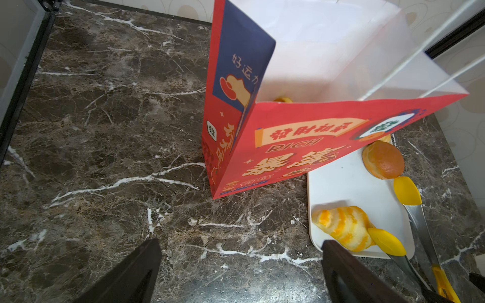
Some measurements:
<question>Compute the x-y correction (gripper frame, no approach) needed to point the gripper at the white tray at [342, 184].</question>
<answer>24.7cm to the right, then 16.5cm down.</answer>
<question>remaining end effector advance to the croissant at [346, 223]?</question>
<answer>17.6cm.</answer>
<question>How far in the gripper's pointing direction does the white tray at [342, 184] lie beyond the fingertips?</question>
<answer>26.9cm.</answer>
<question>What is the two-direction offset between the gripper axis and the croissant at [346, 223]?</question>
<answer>20.9cm to the right, then 18.3cm down.</answer>
